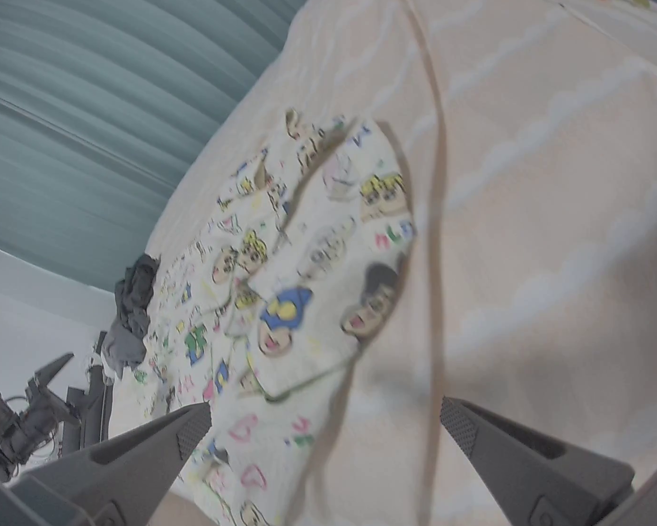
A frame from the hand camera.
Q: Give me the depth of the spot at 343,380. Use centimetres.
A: ~12.8 cm
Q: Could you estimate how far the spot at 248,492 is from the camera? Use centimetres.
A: ~13.0 cm
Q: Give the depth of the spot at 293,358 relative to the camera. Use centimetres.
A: ~13.5 cm
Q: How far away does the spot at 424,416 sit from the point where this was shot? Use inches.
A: ~3.9 in
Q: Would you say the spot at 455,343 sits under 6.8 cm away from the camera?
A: nope
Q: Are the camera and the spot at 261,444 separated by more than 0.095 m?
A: yep
